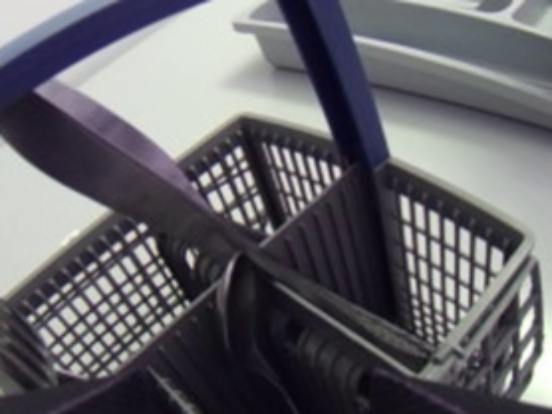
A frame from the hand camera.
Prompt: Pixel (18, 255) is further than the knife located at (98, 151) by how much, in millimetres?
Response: 288

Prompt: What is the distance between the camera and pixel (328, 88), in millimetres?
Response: 179

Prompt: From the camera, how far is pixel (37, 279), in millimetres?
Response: 210

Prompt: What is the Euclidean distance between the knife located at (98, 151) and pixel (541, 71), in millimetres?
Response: 382

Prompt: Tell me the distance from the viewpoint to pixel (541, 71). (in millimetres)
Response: 402

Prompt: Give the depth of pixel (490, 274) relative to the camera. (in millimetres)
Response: 180

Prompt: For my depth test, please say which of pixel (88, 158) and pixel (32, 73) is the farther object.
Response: pixel (88, 158)

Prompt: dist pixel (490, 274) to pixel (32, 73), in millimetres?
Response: 155

